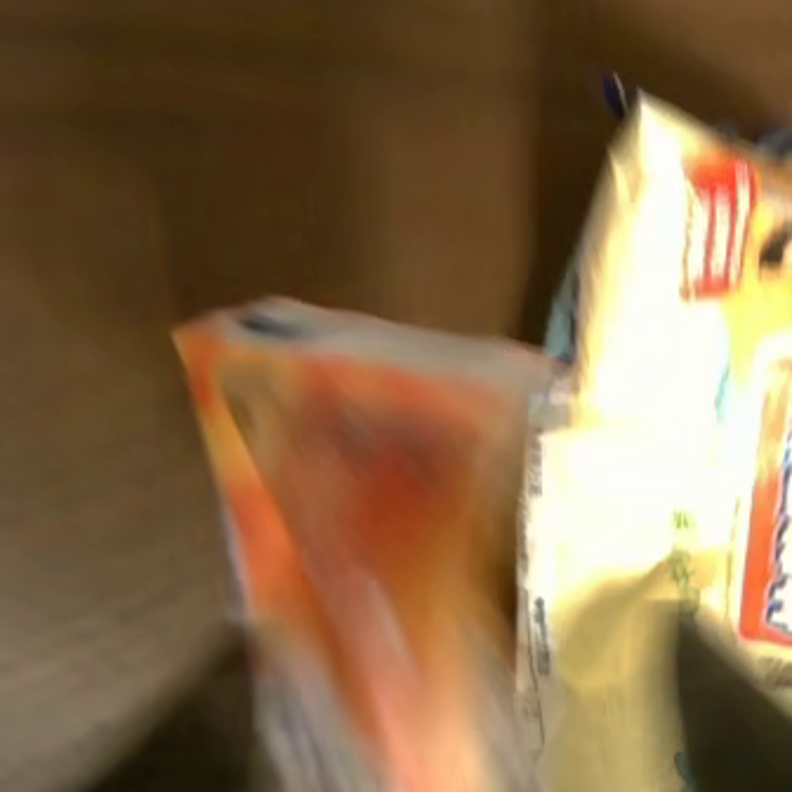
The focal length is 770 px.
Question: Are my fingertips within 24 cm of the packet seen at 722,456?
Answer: Yes.

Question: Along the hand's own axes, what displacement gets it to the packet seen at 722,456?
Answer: Right: 7.2 cm, then down: 2.7 cm, then forward: 10.5 cm.

